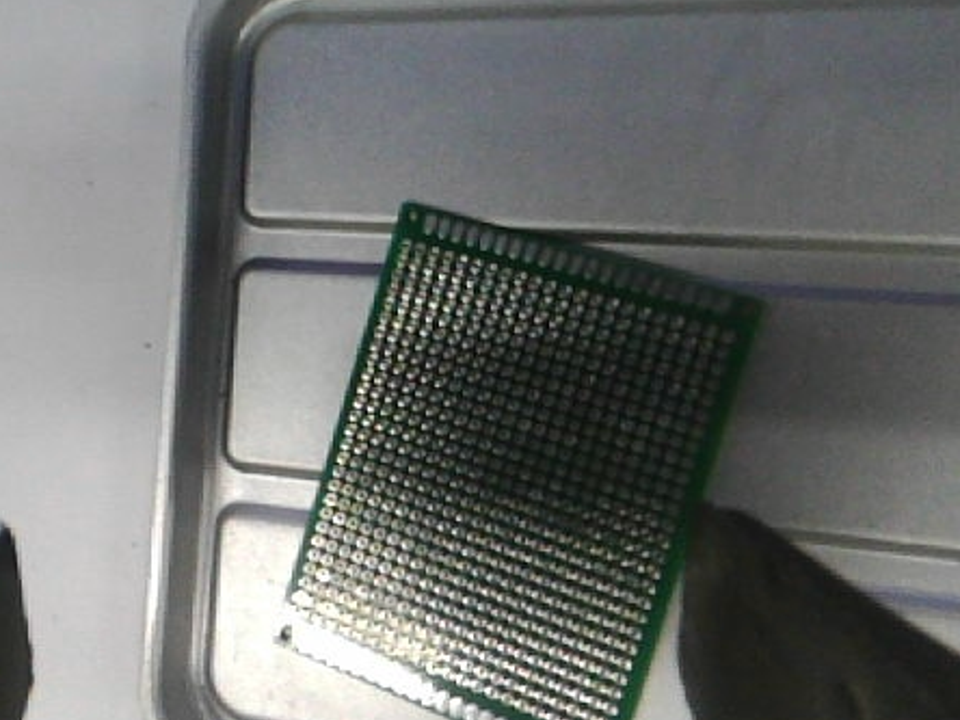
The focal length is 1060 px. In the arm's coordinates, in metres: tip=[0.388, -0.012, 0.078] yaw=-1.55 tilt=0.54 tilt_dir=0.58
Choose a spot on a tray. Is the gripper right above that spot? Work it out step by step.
Tray: pixel (779, 109)
Where the gripper would land: (478, 532)
Error right in the image ≈ 0.050 m
Error up in the image ≈ 0.067 m
Image right, in the arm's axes = (cos(yaw), sin(yaw)) = (cos(-1.55), sin(-1.55)) = (0.021, -1.000)
Image up, in the arm's axes = (-sin(yaw), cos(yaw)) = (1.000, 0.021)
Move = error right × image right + error up × image up = 0.050 × (0.021, -1.000) + 0.067 × (1.000, 0.021) = (0.068, -0.049) m
Goal = tip + move = (0.388, -0.012) + (0.068, -0.049) = (0.456, -0.061) m
Length of the move = √(0.068² + (-0.049)²) = 0.084 m
Lined up (within 0.02 m)? 0.084 ≥ 0.02, so no
